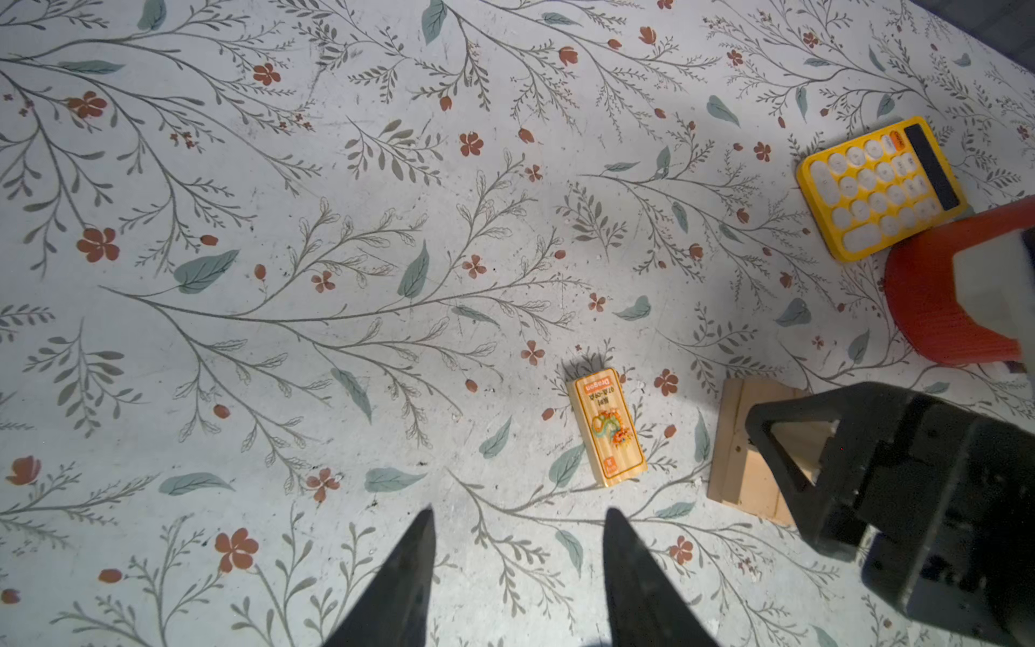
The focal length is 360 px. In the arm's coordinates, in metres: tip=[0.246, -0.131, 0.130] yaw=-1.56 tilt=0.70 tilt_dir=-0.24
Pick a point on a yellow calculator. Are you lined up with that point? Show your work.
Yellow calculator: pixel (878, 185)
Going straight down, the gripper lands at: (471, 465)
Error right in the picture: about 0.325 m
Error up in the picture: about 0.193 m
Picture right, in the arm's axes = (cos(yaw), sin(yaw)) = (cos(-1.56), sin(-1.56)) = (0.011, -1.000)
Picture up, in the arm's axes = (-sin(yaw), cos(yaw)) = (1.000, 0.011)
Move = error right * picture right + error up * picture up = 0.325 * (0.011, -1.000) + 0.193 * (1.000, 0.011) = (0.197, -0.323) m
Goal = tip + move = (0.246, -0.131) + (0.197, -0.323) = (0.443, -0.454) m
Distance to move = sqrt(0.197^2 + (-0.323)^2) = 0.378 m
Lined up (within 0.02 m)? 0.378 >= 0.02, so no
